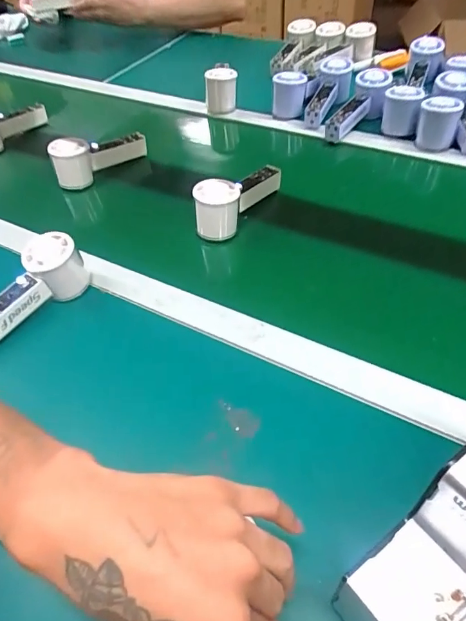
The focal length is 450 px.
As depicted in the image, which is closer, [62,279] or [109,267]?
[62,279]

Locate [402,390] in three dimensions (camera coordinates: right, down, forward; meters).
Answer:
(0.151, 0.071, 0.396)

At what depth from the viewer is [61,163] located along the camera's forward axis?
668mm

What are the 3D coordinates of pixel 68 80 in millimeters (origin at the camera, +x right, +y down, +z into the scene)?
(-371, -516, 1020)

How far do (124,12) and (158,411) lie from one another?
115.0 centimetres

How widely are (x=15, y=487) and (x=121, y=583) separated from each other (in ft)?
0.237

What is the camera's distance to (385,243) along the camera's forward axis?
59.4cm

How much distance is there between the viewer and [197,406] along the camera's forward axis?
16.13 inches

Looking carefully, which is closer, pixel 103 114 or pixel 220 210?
pixel 220 210

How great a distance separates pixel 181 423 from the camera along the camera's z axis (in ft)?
1.338

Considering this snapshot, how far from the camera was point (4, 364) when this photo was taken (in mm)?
461

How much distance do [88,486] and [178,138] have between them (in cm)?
88.9

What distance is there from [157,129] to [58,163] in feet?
1.207

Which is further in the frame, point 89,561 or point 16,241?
point 16,241

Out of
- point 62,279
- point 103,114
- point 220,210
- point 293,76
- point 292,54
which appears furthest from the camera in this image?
point 103,114

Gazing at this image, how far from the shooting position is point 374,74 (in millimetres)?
764

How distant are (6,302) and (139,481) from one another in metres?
0.326

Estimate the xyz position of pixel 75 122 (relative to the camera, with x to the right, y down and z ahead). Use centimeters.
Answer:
(-39.0, -46.3, 111.6)

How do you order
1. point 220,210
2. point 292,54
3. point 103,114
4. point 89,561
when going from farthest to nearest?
point 103,114, point 292,54, point 220,210, point 89,561

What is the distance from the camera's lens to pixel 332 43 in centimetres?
91.9

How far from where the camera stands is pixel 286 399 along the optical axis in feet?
1.324

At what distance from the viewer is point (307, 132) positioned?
77.1 centimetres

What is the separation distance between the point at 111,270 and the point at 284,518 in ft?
1.245
